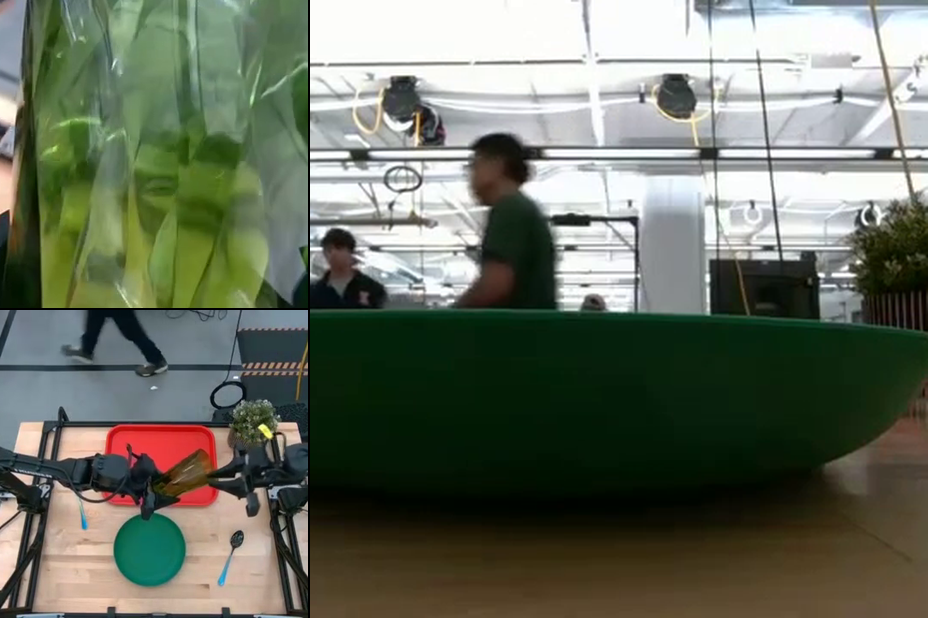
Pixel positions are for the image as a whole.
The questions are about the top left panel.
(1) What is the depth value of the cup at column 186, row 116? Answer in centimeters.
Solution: 7.3 cm.
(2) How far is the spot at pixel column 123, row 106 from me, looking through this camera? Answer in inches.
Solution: 2.8 in.
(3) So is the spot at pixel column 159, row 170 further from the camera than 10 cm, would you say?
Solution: No.
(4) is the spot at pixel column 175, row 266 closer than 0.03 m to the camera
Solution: No.
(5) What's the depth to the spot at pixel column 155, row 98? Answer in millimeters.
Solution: 73 mm.
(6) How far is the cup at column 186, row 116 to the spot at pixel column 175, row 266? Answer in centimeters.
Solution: 3.1 cm.
